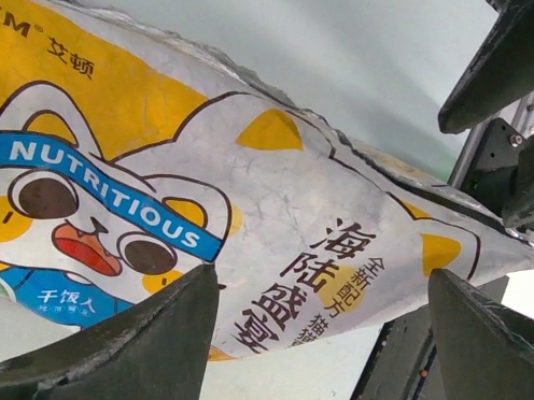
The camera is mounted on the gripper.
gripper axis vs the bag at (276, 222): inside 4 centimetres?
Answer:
Yes
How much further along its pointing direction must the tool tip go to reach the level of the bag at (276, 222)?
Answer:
Roughly 40 millimetres
